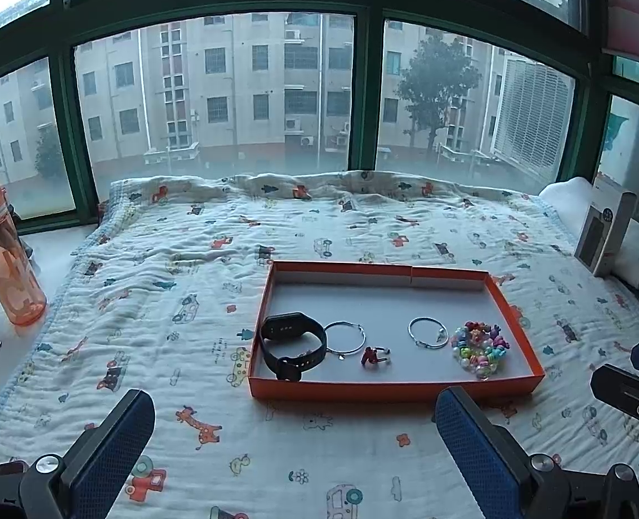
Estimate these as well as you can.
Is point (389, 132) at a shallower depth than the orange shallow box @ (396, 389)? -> No.
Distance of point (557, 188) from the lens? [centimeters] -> 71.5
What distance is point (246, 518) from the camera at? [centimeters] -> 19.8
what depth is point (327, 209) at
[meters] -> 0.645
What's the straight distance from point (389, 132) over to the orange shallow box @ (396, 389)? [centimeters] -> 57.0
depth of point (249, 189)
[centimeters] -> 67.2
